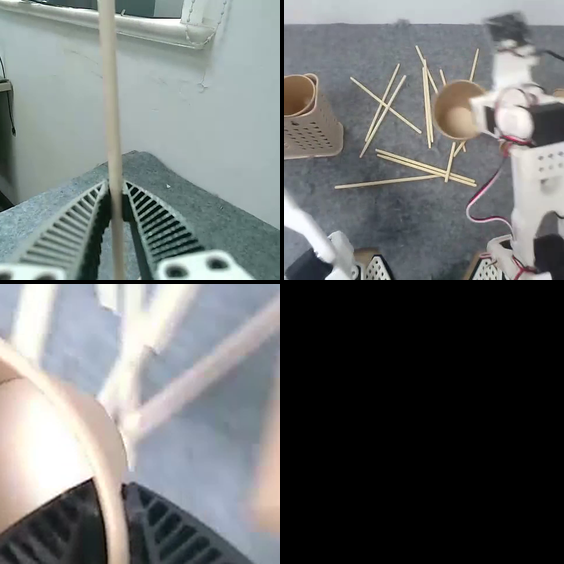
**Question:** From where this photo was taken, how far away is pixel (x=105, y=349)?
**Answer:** 13.5 inches

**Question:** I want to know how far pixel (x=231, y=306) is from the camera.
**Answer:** 13.8 inches

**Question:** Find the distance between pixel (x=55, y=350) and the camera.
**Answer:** 13.5 inches

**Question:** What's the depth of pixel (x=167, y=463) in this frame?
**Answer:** 13.0 inches

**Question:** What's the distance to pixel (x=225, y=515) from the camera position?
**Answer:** 12.8 inches

